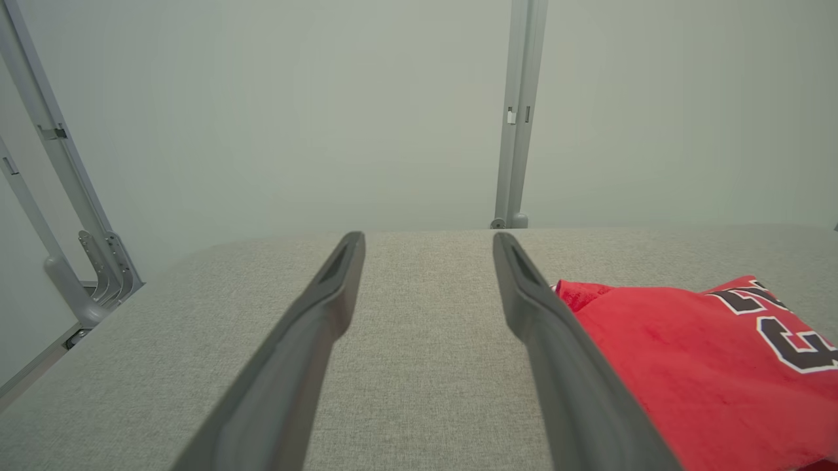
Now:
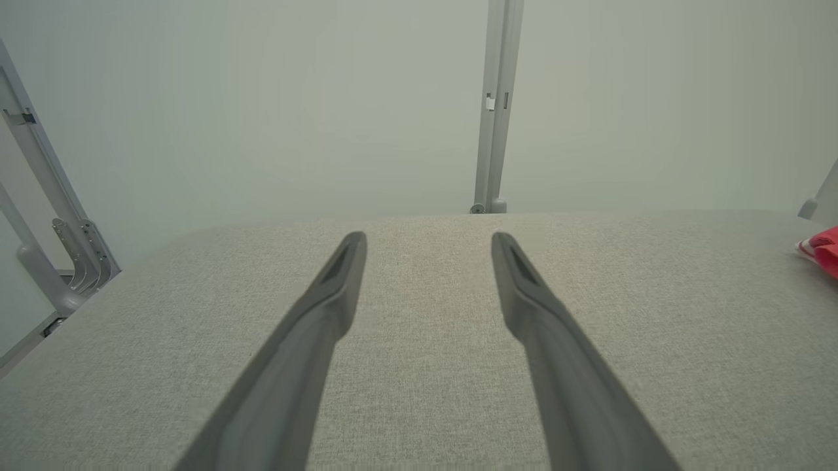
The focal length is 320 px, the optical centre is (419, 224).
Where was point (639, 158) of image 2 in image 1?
[666, 172]
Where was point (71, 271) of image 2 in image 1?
[94, 282]
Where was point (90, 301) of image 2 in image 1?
[112, 315]
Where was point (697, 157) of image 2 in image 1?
[727, 171]
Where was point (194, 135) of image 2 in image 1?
[218, 150]
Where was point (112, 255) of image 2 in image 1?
[135, 267]
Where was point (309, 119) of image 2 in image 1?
[330, 134]
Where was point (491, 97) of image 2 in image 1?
[512, 110]
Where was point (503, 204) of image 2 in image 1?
[524, 219]
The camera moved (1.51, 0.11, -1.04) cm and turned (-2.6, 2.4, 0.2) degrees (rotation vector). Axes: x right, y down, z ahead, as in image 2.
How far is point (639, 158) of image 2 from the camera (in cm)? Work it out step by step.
Match in image 1: (666, 172)
Lens distortion: small
Corrected for the turn = (666, 172) rotated by (2.6, -2.4, -0.2) degrees = (647, 158)
Shift in x = 647 - 639 = 8 px, too small to triangulate
Estimated depth ≈ 78.4 cm
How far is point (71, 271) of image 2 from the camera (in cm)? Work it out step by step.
Match in image 1: (94, 282)
Lens distortion: too large to triangulate
Estimated depth ≈ 79.9 cm
